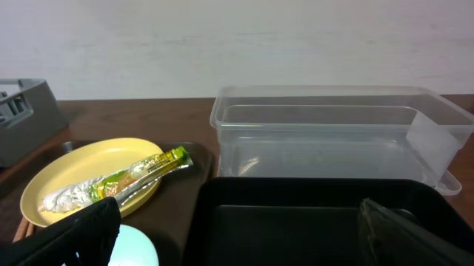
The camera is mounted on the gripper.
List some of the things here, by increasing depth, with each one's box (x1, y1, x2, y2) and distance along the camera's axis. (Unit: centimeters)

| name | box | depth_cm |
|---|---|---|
| light blue plate | [108, 225, 158, 266] | 22.9 |
| wooden chopstick | [13, 217, 34, 242] | 28.6 |
| dark tray | [183, 177, 474, 266] | 28.9 |
| clear plastic container | [210, 86, 474, 195] | 29.6 |
| dark tray | [0, 141, 213, 265] | 29.8 |
| snack wrapper | [39, 146, 193, 212] | 30.6 |
| yellow plate | [20, 138, 163, 227] | 39.8 |
| gray plastic basket | [0, 79, 68, 167] | 44.5 |

